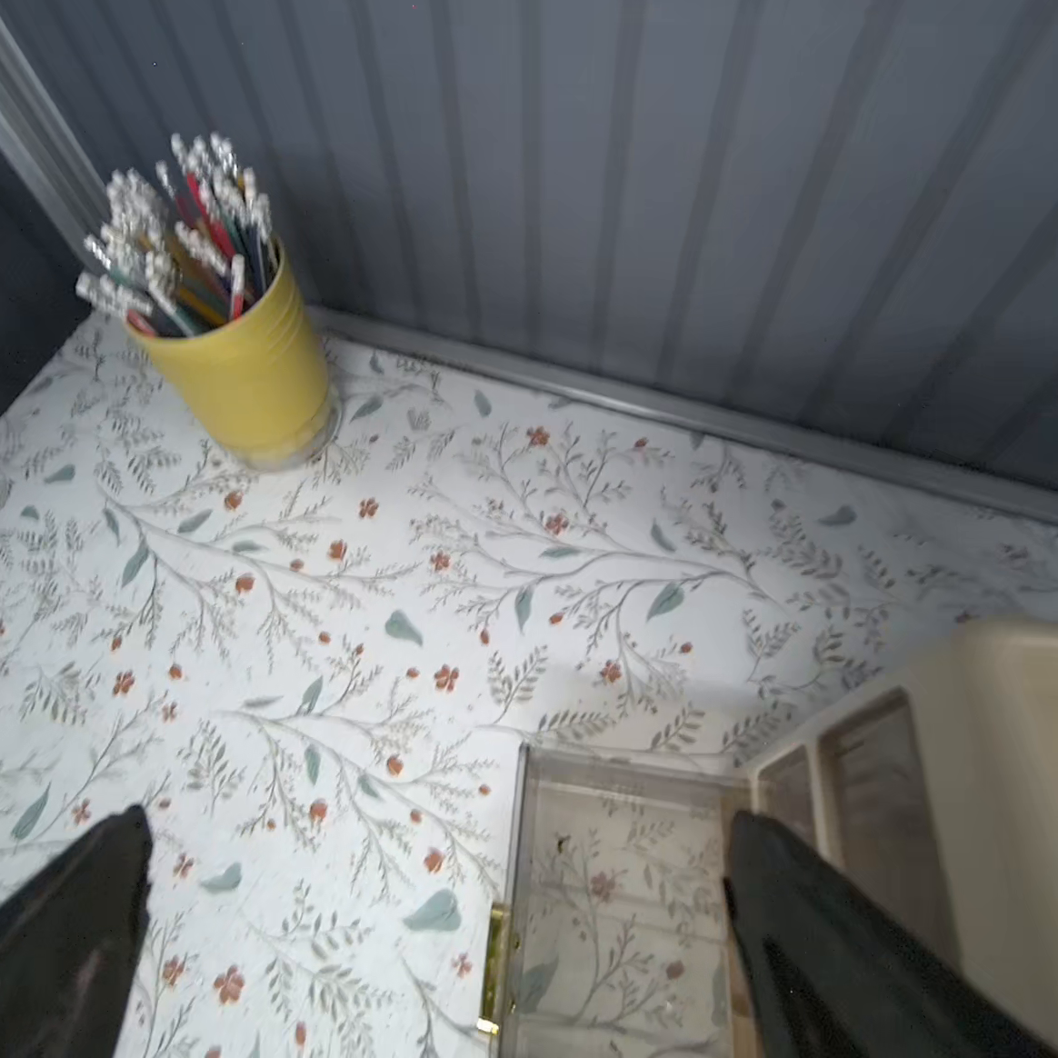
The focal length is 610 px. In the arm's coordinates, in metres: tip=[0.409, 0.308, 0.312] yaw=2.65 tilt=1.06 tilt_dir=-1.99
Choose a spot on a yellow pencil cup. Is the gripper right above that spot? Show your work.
Yellow pencil cup: pixel (249, 382)
Going straight down, the gripper lands at: (510, 913)
Offset right in the image ≈ -0.158 m
Offset up in the image ≈ 0.278 m
Image right, in the arm's axes = (cos(yaw), sin(yaw)) = (cos(2.65), sin(2.65)) = (-0.882, 0.472)
Image up, in the arm's axes = (-sin(yaw), cos(yaw)) = (-0.472, -0.882)
Move = offset right × image right + offset up × image up = -0.158 × (-0.882, 0.472) + 0.278 × (-0.472, -0.882) = (0.008, -0.320) m
Target = tip + move = (0.409, 0.308) + (0.008, -0.320) = (0.417, -0.012) m
Length of the move = √(0.008² + (-0.320)²) = 0.320 m
Lined up (within 0.02 m)? 0.320 ≥ 0.02, so no
